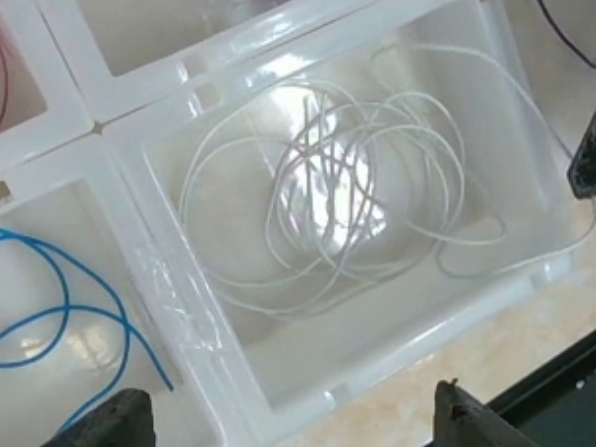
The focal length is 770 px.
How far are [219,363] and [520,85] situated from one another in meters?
0.176

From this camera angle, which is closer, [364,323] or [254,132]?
[364,323]

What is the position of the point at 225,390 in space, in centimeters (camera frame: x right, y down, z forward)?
(-2.4, 5.6, 25.2)

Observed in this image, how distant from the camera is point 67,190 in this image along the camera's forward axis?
0.998 feet

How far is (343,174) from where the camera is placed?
13.52 inches

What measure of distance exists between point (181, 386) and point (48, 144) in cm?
8.7

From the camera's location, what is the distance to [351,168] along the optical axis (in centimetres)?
34.5

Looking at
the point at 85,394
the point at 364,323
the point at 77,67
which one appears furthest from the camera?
the point at 85,394

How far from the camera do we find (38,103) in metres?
0.238

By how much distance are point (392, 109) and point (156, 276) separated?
0.501ft

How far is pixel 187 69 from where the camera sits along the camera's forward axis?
24.3 cm

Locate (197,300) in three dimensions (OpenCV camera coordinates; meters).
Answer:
(-0.033, 0.025, 0.248)

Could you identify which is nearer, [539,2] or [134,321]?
[134,321]

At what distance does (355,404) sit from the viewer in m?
0.357

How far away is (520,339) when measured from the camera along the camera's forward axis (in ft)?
1.267

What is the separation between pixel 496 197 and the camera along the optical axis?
0.354 meters

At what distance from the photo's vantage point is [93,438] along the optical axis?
4.32 inches

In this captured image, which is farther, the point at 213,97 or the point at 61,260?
the point at 61,260

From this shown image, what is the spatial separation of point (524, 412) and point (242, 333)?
6.36 inches

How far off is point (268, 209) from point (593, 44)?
18.5 centimetres

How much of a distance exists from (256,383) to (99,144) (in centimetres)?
9.3

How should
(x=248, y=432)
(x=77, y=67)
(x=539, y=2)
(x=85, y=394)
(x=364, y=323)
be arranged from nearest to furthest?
(x=77, y=67)
(x=248, y=432)
(x=364, y=323)
(x=85, y=394)
(x=539, y=2)

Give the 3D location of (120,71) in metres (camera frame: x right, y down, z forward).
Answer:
(-0.070, -0.059, 0.310)
